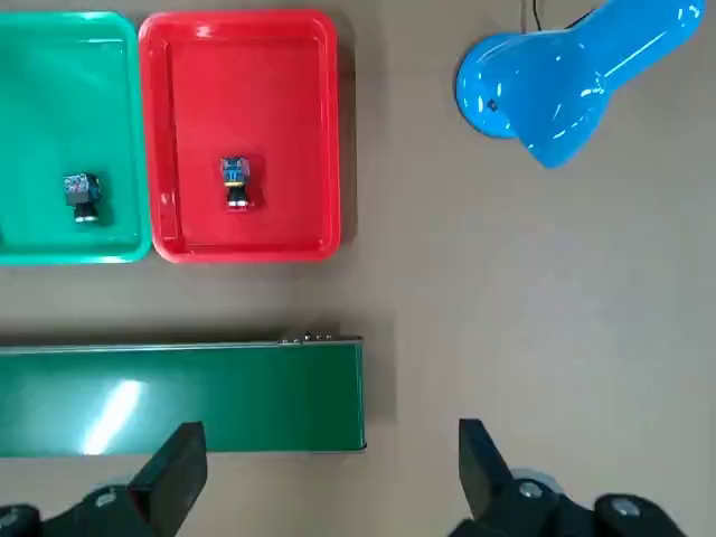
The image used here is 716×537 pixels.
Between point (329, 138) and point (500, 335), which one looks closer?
point (329, 138)

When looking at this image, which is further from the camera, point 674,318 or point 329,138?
point 674,318

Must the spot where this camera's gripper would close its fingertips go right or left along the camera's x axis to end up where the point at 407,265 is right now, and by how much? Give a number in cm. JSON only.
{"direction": "right", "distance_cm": 7.9}

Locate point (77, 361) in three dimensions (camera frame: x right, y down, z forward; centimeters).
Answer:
(-38.2, 12.4, 58.2)

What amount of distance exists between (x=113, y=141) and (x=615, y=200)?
723mm

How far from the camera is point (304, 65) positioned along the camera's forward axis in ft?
1.955

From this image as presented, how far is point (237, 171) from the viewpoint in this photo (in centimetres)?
58.2

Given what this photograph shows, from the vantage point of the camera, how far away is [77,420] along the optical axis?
59.1 cm

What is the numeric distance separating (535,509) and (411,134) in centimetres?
57.5

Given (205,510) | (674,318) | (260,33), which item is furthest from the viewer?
(205,510)

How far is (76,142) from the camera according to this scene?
2.013ft

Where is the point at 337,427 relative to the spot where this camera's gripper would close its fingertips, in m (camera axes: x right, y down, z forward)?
(-0.022, 0.160, 0.434)

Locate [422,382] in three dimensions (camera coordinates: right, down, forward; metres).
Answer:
(0.095, 0.168, 0.653)

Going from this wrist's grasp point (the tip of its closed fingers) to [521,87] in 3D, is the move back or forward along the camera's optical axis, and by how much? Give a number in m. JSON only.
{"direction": "forward", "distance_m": 0.161}

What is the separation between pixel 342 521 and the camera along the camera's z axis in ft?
2.235

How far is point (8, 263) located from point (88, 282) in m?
0.103

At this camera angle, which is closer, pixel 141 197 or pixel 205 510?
pixel 141 197

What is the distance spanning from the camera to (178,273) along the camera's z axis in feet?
2.088

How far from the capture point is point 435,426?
0.661 meters

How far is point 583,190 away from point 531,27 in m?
0.237

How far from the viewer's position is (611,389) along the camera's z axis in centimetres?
65.2

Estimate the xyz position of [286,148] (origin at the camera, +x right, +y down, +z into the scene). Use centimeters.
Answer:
(-10.2, -17.3, 61.0)

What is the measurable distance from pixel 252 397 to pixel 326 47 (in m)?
0.478

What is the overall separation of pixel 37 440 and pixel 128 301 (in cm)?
21.9

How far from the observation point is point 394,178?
61.8cm

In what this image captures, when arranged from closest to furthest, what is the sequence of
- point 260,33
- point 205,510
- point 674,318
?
1. point 260,33
2. point 674,318
3. point 205,510

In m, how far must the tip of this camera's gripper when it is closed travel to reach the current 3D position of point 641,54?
0.317
